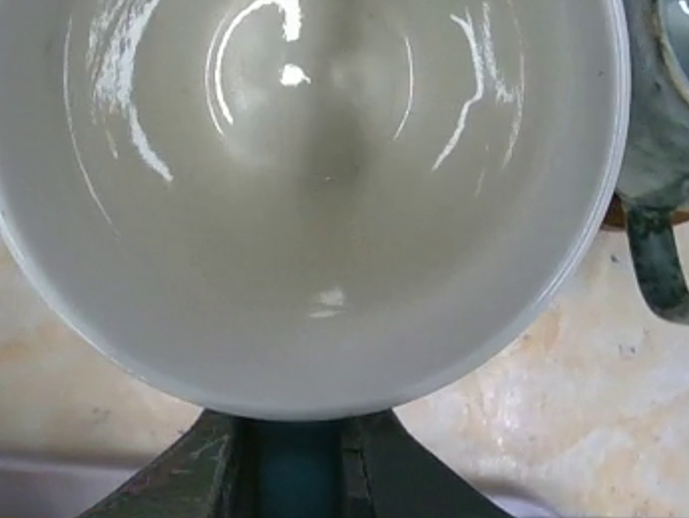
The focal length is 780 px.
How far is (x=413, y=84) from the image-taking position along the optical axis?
13.6cm

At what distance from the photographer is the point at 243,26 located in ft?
0.446

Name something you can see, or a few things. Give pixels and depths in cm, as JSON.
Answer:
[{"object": "white cup", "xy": [297, 90], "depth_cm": 13.9}]

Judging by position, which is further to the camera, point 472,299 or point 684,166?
point 684,166

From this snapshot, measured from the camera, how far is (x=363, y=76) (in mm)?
139

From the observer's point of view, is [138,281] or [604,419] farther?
[604,419]

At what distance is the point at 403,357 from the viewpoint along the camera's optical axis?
11.1cm

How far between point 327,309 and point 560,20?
0.178 ft

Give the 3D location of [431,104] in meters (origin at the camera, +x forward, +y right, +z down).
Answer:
(0.134, 0.015, -0.026)

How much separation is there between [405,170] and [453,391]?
0.553 feet

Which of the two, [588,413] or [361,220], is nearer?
[361,220]

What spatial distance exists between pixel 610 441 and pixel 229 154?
0.215 m

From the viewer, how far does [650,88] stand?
0.671ft

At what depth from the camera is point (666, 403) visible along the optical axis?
29.5cm

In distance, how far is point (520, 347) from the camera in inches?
11.45

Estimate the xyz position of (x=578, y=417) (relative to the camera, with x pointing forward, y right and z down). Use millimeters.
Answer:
(292, 87, 59)

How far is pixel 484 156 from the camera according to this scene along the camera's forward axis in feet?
0.409

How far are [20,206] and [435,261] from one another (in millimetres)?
61
